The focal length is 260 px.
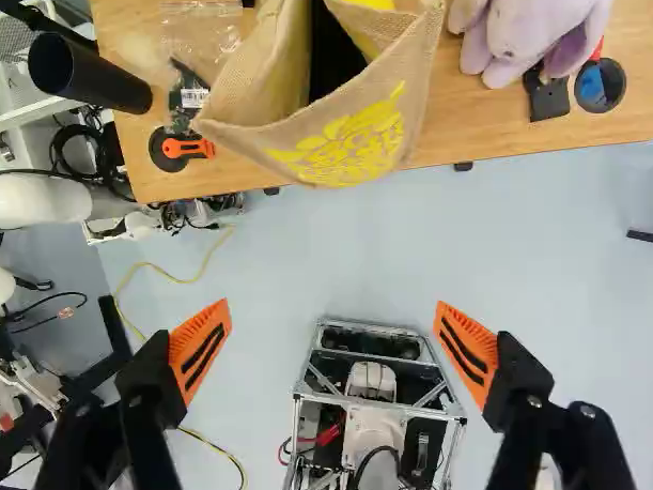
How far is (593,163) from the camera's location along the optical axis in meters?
1.059

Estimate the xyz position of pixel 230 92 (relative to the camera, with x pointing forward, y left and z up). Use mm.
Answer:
(218, 81, 128)

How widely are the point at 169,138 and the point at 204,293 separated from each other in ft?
3.529

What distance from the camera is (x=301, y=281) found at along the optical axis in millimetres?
1331

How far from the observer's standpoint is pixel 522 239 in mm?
1156

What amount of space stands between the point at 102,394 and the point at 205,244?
135.8cm

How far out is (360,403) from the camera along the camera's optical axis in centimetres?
76.3

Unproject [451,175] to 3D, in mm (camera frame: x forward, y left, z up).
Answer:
(1143, -565, 311)

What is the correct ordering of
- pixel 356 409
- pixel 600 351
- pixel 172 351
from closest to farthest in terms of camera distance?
1. pixel 172 351
2. pixel 356 409
3. pixel 600 351

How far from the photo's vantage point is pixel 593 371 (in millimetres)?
1233

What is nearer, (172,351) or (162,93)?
(172,351)

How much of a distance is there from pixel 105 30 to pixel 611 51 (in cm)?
97.1

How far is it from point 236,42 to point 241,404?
5.793ft

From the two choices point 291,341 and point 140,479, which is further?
point 291,341

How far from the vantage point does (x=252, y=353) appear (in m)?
1.458

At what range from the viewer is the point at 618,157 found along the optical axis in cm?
104.0

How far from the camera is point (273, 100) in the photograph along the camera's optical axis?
255 millimetres

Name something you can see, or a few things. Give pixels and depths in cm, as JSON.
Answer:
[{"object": "bag", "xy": [347, 140], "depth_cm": 27.4}]
